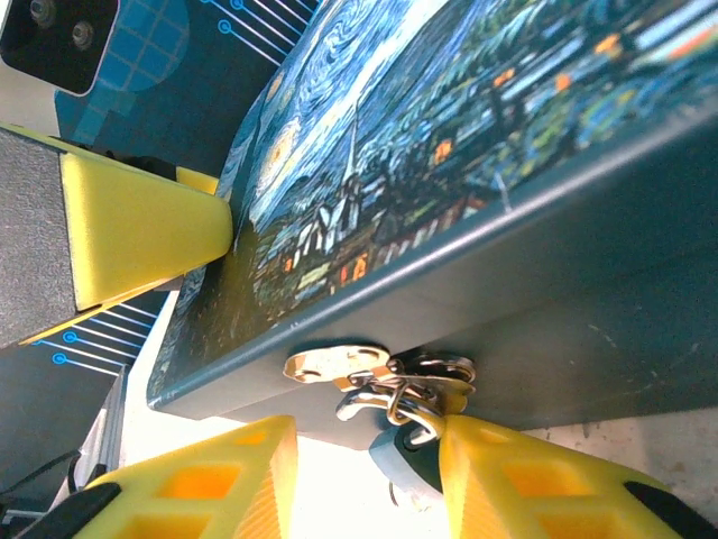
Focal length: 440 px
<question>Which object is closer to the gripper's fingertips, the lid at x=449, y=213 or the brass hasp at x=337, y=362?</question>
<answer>The brass hasp.</answer>
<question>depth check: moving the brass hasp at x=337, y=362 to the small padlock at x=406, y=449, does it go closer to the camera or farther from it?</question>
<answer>Farther.</answer>
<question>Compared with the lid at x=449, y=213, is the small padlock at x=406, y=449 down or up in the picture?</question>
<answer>Down.</answer>
